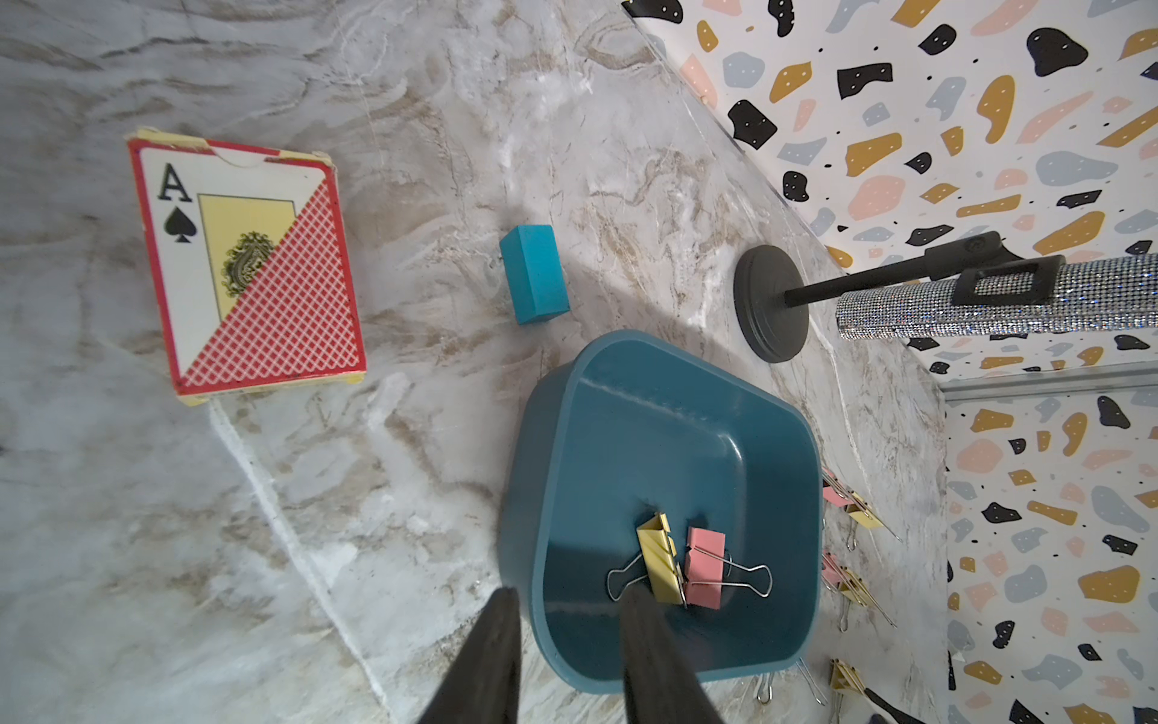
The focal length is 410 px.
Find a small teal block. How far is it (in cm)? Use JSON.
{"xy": [536, 273], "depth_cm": 23.6}
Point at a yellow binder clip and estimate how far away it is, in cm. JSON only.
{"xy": [658, 557], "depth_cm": 27.3}
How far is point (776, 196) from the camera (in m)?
0.460
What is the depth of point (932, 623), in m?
0.581
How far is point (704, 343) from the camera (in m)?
0.356
